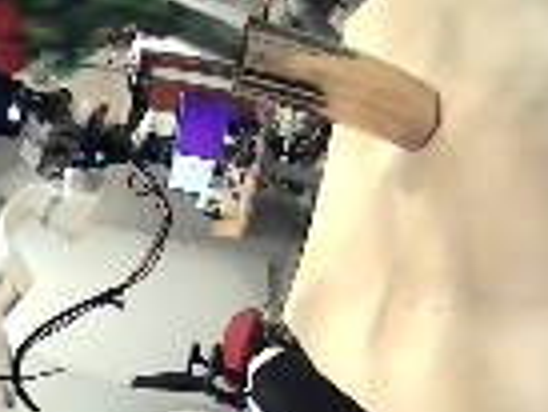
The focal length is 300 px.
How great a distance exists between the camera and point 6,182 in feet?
6.958

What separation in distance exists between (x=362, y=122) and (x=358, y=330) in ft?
1.065

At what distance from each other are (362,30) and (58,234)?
79.8 centimetres

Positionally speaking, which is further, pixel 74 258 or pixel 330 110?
pixel 74 258

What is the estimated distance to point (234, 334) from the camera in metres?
1.819

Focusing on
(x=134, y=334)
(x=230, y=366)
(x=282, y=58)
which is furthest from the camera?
(x=134, y=334)

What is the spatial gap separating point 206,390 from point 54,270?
170.9 centimetres

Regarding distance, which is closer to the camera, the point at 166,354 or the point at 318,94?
the point at 318,94

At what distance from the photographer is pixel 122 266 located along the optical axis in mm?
2438

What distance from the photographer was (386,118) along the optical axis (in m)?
0.472

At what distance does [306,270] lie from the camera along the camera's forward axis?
30.52 inches

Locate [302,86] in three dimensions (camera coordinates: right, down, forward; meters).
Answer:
(0.048, -0.166, 0.444)

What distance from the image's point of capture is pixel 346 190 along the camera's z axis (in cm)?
69.7

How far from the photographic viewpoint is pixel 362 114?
1.592ft

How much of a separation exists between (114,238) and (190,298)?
92.6 centimetres

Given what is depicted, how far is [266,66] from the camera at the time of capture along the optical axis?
0.417 m

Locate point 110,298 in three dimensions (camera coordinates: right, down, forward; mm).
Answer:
(-285, 168, 481)

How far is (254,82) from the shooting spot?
44.6 cm

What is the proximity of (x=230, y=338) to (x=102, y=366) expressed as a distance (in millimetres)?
1087

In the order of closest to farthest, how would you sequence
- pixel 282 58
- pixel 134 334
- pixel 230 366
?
pixel 282 58, pixel 230 366, pixel 134 334

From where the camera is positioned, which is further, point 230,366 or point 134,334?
point 134,334

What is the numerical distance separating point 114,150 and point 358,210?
0.472 metres

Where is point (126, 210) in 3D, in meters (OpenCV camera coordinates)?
(-1.397, 0.018, 2.739)
